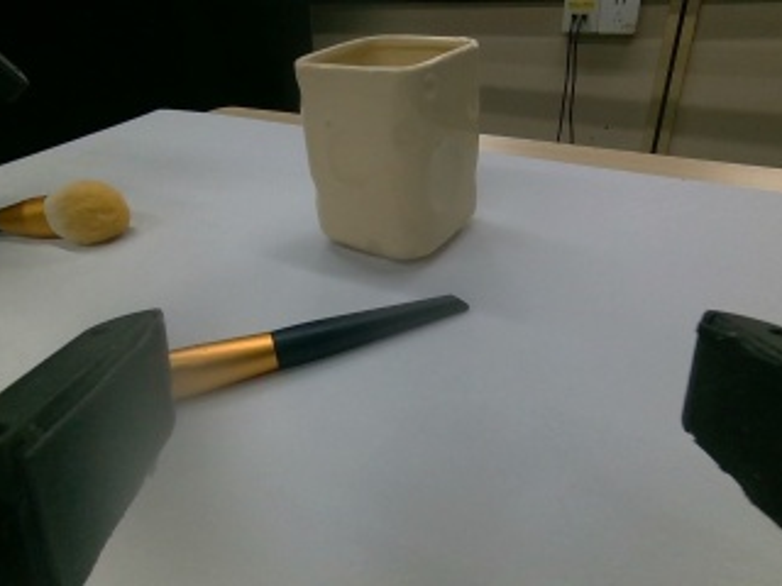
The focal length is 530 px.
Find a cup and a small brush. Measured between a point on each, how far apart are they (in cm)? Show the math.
Cup: at (392, 140), depth ≈ 26.2 cm
Small brush: at (338, 333), depth ≈ 24.5 cm
Offset across the image ≈ 9.7 cm
Depth offset = 26.2 - 24.5 = 1.7 cm
Straight-line distance = √(offset across the image² + depth offset²) = √(9.7² + 1.7²) = 9.8 cm
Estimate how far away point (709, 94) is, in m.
1.26
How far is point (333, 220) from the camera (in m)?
0.32
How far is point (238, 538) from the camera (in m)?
0.17
